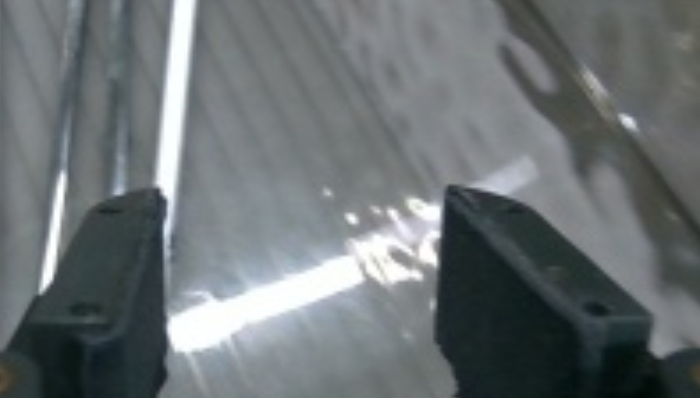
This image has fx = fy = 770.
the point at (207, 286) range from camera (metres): 0.194
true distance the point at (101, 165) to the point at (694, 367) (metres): 0.162
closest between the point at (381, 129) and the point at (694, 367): point at (694, 367)
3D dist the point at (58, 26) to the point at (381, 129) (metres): 0.099
